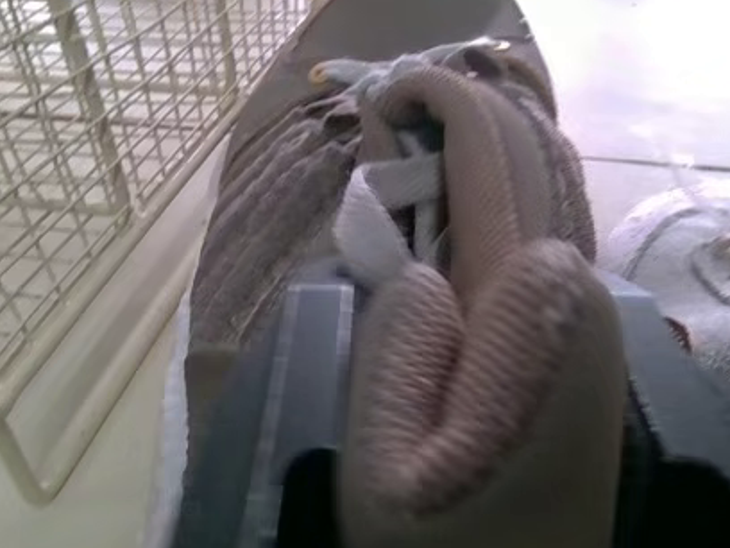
### Could you check if the point at (86, 248) is closer to the camera than 0.1 meters? Write 1 for yes and 0 for no.
0

### The point at (437, 376) — depth?
approximately 0.067 meters

### Is it the point at (118, 237) or the point at (220, 237) that's closer to the camera?
the point at (220, 237)

### Hey, which is nearer the camera, the point at (559, 221) or the point at (700, 31)?
the point at (559, 221)

### What's the z-distance of the point at (632, 233) from the camera?
approximately 0.170 meters

